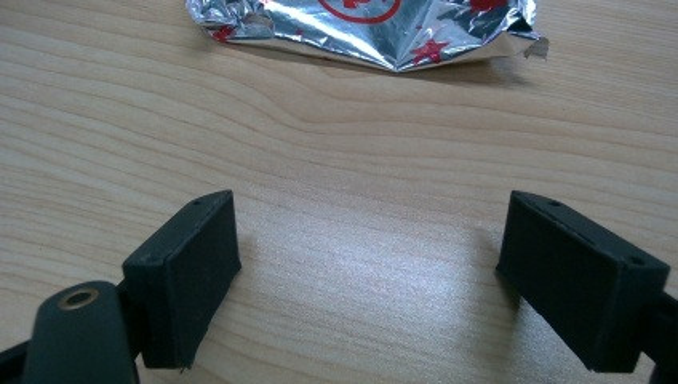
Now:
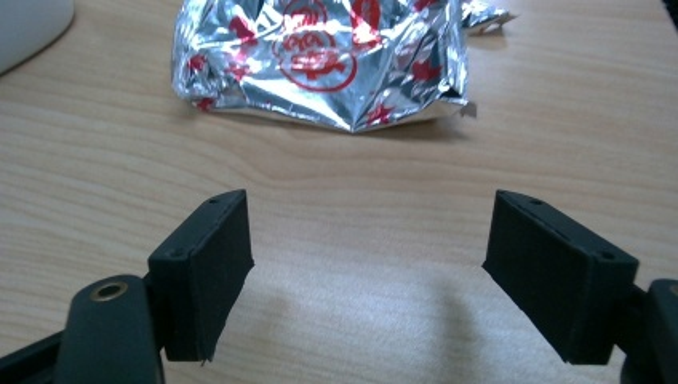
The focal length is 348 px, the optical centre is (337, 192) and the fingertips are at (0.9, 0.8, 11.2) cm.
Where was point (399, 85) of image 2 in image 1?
[453, 17]
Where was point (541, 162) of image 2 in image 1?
[616, 114]
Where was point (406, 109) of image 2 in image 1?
[464, 45]
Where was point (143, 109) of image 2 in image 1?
[150, 38]
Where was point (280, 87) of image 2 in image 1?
[313, 15]
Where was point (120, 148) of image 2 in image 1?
[126, 81]
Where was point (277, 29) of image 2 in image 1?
out of view
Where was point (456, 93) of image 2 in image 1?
[527, 26]
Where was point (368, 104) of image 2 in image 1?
[415, 39]
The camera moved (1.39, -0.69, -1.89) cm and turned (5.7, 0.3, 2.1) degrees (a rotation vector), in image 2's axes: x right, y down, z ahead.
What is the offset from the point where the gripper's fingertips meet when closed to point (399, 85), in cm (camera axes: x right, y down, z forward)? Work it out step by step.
In image 1: (453, 17)
Lens distortion: small
Without the rotation = (453, 17) rotated by (-5.7, -0.3, -2.1) degrees = (440, 55)
Parallax in x = 440 − 399 = 41 px
Pixels from centre = 440 − 337 = 103 px
Depth = (focal length × move right − pixels from centre × move ahead) / parallax = (348 × 1.39 − 103 × (-1.89)) / 41 = (483.72 − (-194.67)) / 41 = 678.39 / 41 = 16.5 cm
Right of the camera = (x − centre x) × depth / focal length = (399 − 337) × 16.5 / 348 = 2.9 cm
Down from the camera = (y − centre y) × depth / focal length = (85 − 192) × 16.5 / 348 = -5.1 cm
Offset = (right, down, depth) − fingertips = (2.9, -5.1, 16.5) − (0.9, 0.8, 11.2) = (2.0, -5.9, 5.3) cm
Between the fingers? no
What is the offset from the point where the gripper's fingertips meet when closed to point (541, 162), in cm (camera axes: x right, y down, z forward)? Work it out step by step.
In image 1: (616, 114)
Lens distortion: small
Without the rotation = (616, 114) rotated by (-5.7, -0.3, -2.1) degrees = (606, 140)
Parallax in x = 606 − 541 = 65 px
Pixels from centre = 606 − 337 = 269 px
Depth = (focal length × move right − pixels from centre × move ahead) / parallax = (348 × 1.39 − 269 × (-1.89)) / 65 = (483.72 − (-508.41)) / 65 = 992.13 / 65 = 15.3 cm
Right of the camera = (x − centre x) × depth / focal length = (541 − 337) × 15.3 / 348 = 9.0 cm
Down from the camera = (y − centre y) × depth / focal length = (162 − 192) × 15.3 / 348 = -1.3 cm
Offset = (right, down, depth) − fingertips = (9.0, -1.3, 15.3) − (0.9, 0.8, 11.2) = (8.1, -2.1, 4.1) cm
Between the fingers? no
